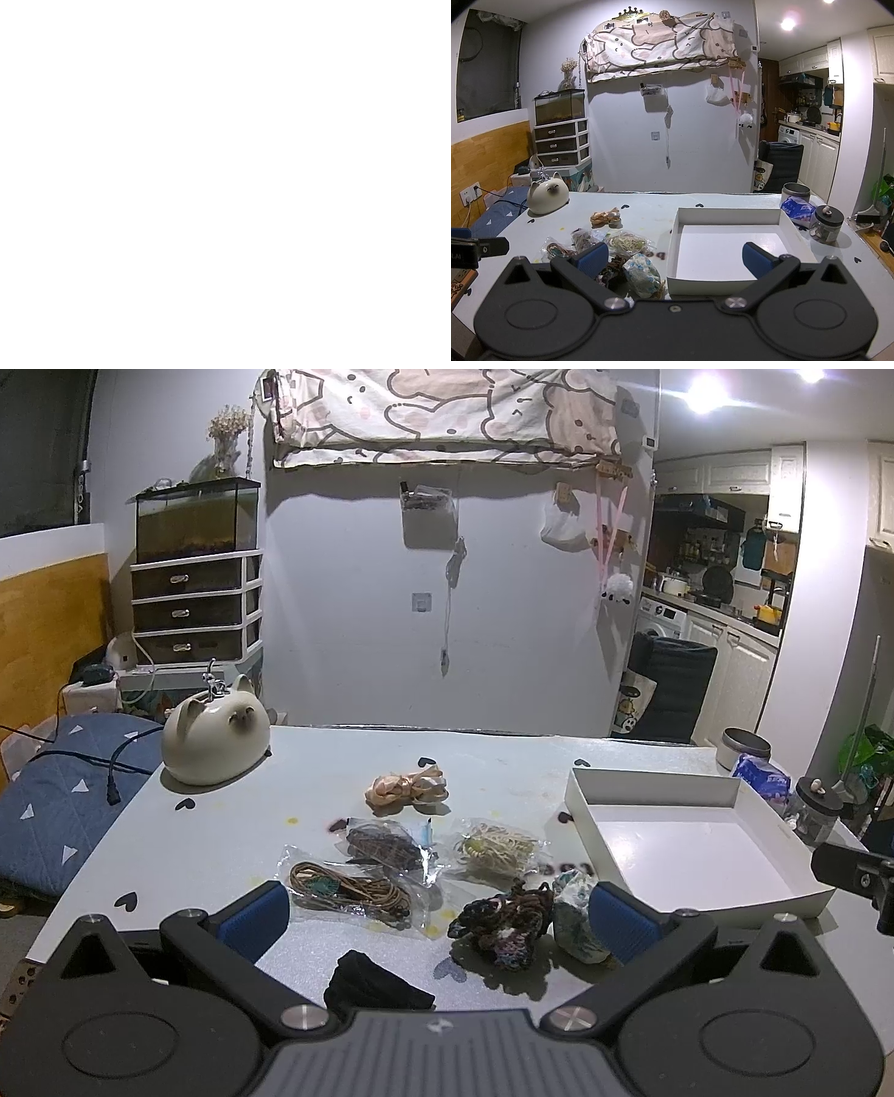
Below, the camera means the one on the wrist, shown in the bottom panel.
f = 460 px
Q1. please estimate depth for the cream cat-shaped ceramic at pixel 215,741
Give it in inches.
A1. Around 22 in.

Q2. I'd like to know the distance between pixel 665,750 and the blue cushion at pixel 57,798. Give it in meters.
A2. Somewhere around 1.18 m.

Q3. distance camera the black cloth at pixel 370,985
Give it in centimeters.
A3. Maybe 29 cm.

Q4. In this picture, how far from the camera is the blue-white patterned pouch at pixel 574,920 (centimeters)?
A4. Depth: 35 cm.

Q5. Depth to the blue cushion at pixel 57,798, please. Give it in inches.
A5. Estimated at 25 in.

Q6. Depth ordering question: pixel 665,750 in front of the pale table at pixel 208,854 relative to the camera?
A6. no

